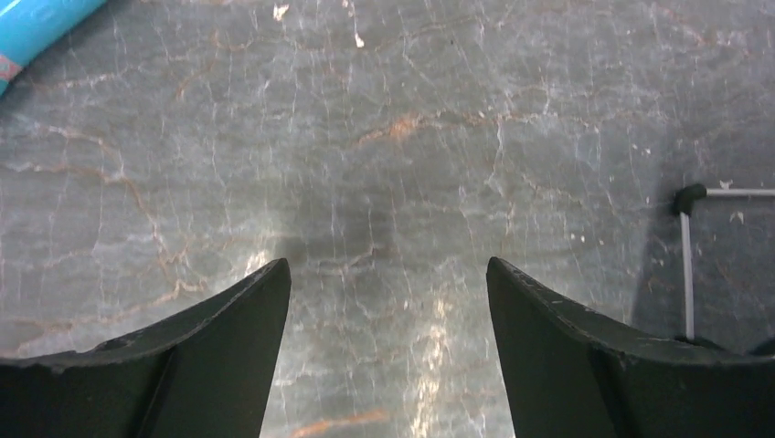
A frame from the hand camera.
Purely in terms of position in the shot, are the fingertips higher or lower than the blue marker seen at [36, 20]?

lower

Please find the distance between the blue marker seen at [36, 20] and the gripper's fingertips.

roughly 19.7 centimetres

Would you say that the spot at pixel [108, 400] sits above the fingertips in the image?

no

